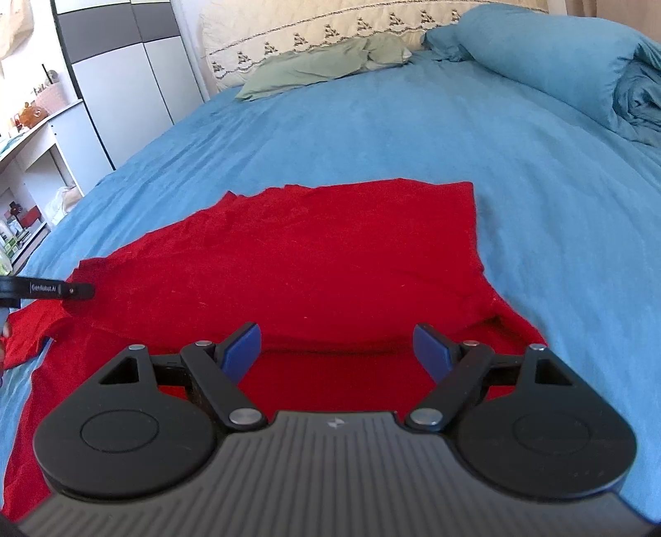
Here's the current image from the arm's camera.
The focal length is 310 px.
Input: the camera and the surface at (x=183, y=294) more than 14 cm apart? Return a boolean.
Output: true
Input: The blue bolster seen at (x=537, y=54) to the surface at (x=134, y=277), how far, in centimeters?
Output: 78.9 cm
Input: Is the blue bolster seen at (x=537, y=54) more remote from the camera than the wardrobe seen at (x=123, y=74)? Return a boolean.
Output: false
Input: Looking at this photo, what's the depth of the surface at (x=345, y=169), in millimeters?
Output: 387 mm
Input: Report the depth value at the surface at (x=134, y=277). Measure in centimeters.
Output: 29.8 cm
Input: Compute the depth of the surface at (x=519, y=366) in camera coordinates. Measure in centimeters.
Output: 7.8 cm
